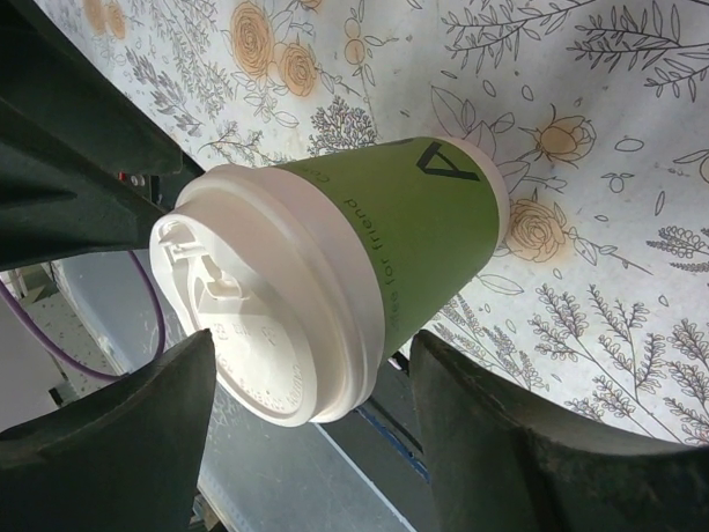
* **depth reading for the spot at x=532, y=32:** 18.1 centimeters
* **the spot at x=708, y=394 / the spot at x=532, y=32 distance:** 14.3 centimeters
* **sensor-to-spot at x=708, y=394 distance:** 18.7 centimeters
